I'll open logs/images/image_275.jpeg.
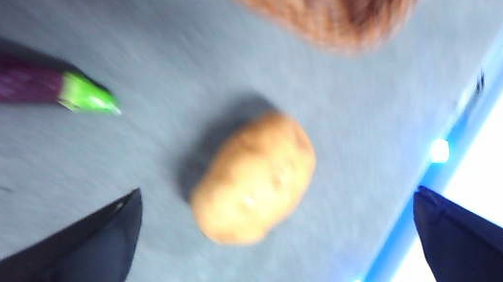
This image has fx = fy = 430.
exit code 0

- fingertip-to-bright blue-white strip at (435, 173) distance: 262 millimetres.
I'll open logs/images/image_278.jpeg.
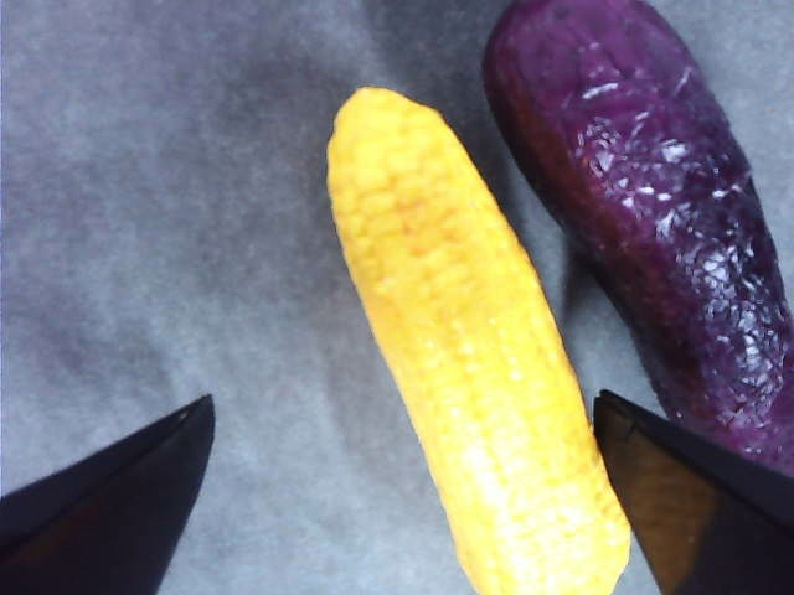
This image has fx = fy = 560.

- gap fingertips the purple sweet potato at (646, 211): 68 millimetres.
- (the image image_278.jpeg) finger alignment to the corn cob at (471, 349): Right 13 millimetres, up 24 millimetres.
